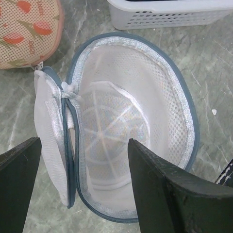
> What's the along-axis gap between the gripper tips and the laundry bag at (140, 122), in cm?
13.1 centimeters
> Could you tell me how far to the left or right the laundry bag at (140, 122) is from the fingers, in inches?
Right: 3.3 inches
